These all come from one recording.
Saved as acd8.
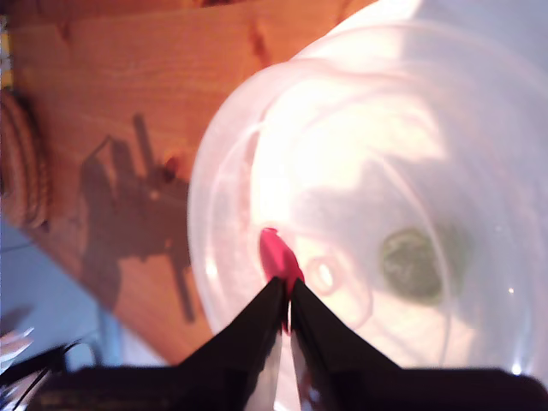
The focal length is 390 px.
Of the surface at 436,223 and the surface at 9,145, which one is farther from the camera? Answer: surface at 9,145
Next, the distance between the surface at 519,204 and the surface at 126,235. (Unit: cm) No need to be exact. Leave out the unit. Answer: 35
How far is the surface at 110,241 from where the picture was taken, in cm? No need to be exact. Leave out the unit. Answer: 43
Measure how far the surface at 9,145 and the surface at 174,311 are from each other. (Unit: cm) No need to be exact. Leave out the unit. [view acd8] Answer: 34
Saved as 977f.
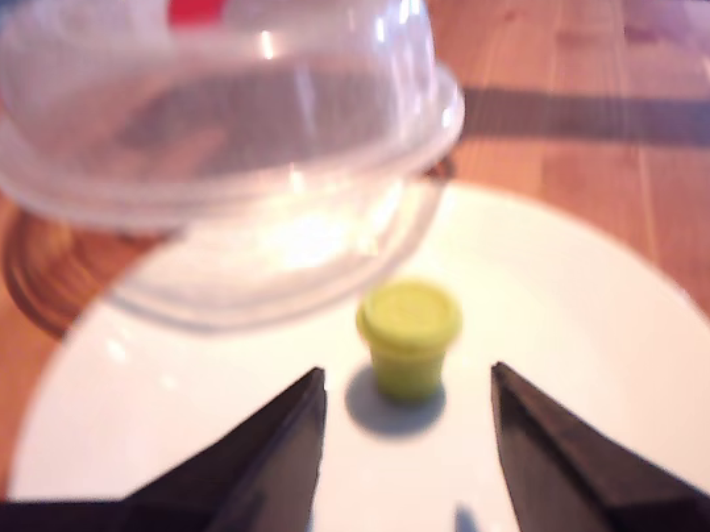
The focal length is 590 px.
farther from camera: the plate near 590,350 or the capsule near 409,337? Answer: plate
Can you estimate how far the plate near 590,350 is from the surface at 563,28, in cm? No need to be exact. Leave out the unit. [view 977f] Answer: 32
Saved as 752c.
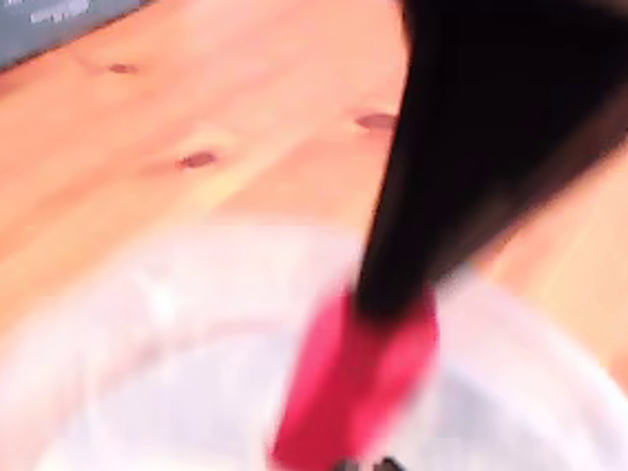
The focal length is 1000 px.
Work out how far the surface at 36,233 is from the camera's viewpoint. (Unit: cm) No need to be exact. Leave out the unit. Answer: 44
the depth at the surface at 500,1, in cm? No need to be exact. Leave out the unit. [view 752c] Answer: 21
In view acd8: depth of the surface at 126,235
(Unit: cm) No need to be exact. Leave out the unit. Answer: 40
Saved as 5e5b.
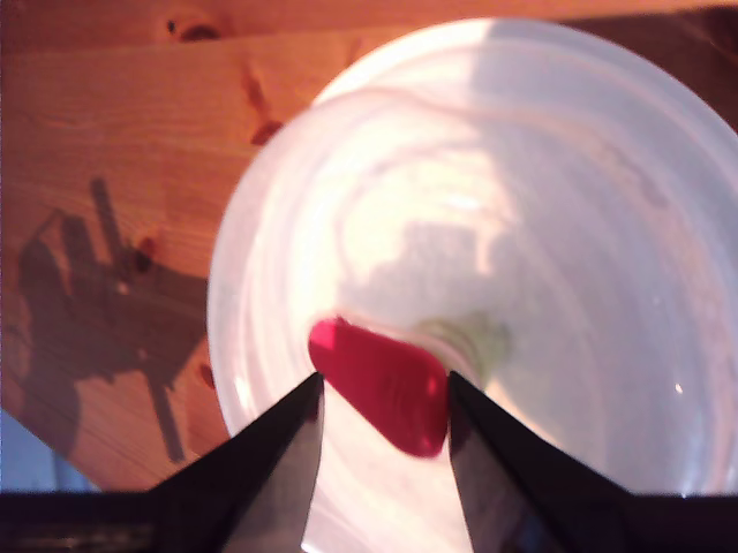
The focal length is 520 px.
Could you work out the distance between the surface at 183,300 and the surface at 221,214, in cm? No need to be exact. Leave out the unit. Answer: 6
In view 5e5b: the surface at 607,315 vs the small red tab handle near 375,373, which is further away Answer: surface at 607,315
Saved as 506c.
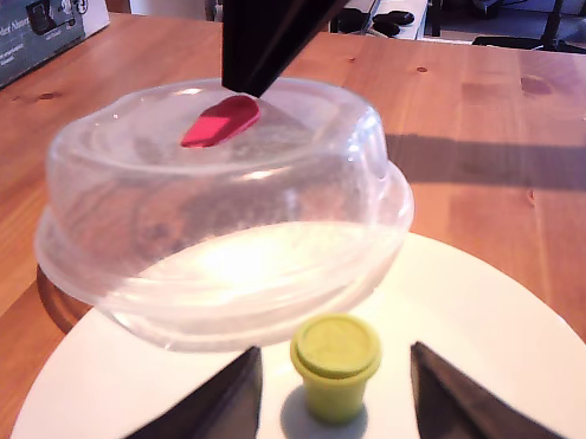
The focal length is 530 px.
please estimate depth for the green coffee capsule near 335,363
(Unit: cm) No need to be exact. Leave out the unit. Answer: 17
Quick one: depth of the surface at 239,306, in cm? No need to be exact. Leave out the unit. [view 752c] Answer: 41
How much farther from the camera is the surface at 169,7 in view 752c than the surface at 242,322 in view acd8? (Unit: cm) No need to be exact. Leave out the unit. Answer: 55
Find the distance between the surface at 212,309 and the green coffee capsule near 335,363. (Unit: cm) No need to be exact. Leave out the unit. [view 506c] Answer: 8
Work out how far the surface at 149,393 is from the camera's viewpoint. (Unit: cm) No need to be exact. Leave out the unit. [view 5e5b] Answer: 35
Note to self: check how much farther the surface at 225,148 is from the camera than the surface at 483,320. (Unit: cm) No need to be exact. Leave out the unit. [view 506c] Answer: 3
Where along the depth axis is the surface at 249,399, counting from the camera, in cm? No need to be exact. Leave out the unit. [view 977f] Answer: 19
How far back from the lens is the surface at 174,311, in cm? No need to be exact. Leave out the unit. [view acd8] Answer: 36
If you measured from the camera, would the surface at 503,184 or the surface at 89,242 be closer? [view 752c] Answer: surface at 503,184
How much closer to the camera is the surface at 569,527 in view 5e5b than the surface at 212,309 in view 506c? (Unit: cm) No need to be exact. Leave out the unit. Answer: 17
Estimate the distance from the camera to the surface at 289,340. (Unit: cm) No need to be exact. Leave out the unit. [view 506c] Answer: 22
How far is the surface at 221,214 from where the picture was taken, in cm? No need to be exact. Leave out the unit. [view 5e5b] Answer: 27
